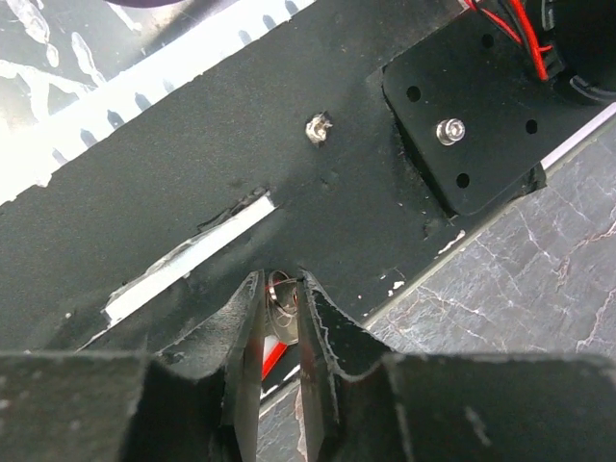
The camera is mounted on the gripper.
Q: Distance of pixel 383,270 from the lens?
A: 17.3 cm
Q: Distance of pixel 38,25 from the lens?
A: 12.8 cm
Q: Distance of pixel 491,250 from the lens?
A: 19.0 cm
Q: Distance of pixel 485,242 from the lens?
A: 18.8 cm
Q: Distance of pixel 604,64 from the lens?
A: 16.0 cm
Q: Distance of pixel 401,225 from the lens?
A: 17.3 cm
